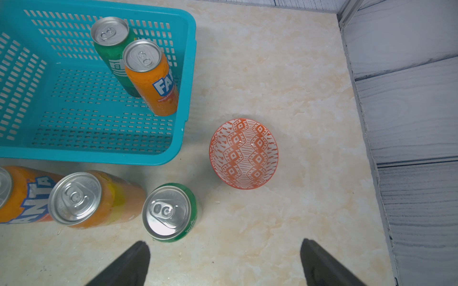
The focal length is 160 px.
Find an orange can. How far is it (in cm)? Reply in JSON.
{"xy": [151, 76], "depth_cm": 23.1}
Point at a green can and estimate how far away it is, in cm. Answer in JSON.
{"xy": [113, 49], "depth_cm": 23.7}
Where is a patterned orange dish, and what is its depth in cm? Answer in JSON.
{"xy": [244, 153], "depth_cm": 31.0}
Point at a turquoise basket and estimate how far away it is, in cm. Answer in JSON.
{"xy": [62, 123], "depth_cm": 31.3}
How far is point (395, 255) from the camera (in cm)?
29.0
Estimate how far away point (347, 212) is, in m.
0.302
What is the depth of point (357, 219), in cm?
30.1
